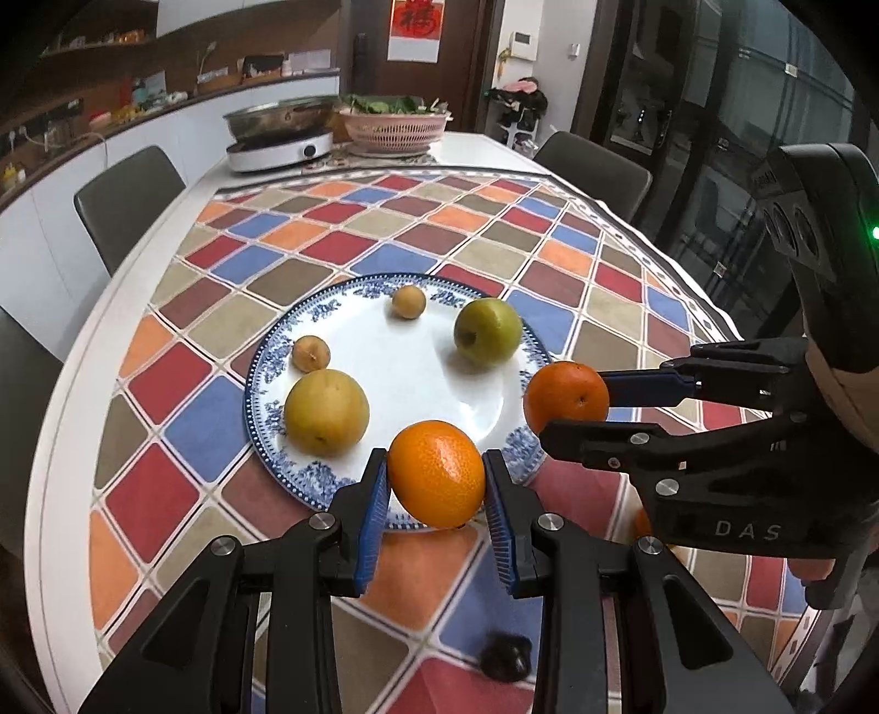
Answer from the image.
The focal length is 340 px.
Question: Depth of the blue-and-white plate from the viewer (metres)? Digits only.
Answer: 0.224

Question: Depth of the green apple from the viewer (metres)? Digits only.
Answer: 0.222

Question: Depth of the yellow pear from the viewer (metres)? Digits only.
Answer: 0.167

Question: Depth of the pan from the viewer (metres)? Digits only.
Answer: 0.470

Question: Depth of the orange from the viewer (metres)? Digits only.
Answer: 0.102

Question: Depth of the pink basket from the viewer (metres)? Digits only.
Answer: 0.542

